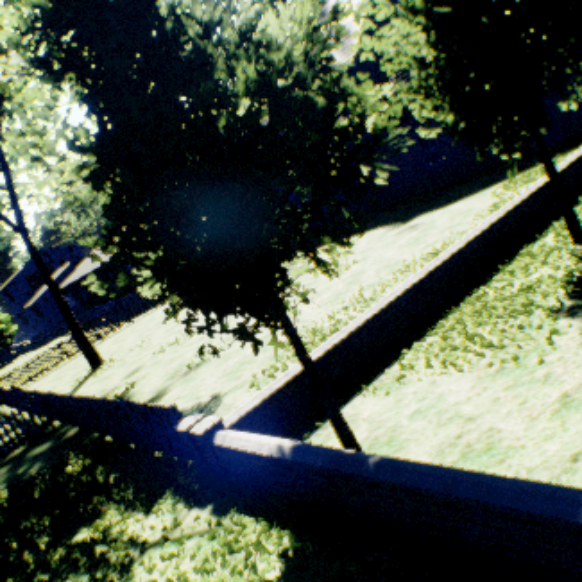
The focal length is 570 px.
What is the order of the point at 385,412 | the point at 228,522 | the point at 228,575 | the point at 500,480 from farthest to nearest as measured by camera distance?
1. the point at 385,412
2. the point at 228,522
3. the point at 228,575
4. the point at 500,480

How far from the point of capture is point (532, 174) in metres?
20.2

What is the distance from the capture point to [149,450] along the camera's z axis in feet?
39.5

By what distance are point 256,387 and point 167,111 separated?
7584mm

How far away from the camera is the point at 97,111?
21.7 feet

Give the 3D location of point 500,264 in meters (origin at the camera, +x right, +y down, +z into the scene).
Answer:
(4.46, -0.55, 13.22)

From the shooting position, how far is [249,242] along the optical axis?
742 centimetres

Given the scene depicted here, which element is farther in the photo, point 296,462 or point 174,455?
point 174,455

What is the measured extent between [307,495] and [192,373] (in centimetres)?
1008

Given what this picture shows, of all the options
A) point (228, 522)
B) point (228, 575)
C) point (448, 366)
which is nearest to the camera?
point (228, 575)

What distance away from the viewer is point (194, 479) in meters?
9.58

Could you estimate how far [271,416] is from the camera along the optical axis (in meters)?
9.67

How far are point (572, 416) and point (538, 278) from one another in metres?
4.90

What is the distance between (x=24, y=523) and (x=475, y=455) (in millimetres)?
9488

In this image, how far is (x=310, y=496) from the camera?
7244 millimetres

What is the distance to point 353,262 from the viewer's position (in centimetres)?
2102

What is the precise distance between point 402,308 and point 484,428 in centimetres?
460

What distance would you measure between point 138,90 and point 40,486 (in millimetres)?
10300

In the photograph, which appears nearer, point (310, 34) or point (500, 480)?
point (500, 480)

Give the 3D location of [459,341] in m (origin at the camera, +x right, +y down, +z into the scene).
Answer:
(2.74, 0.86, 9.97)

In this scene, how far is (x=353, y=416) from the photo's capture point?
9314 millimetres

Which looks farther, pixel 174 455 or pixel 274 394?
pixel 174 455

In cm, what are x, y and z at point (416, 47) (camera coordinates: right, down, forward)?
(235, -474, 1186)
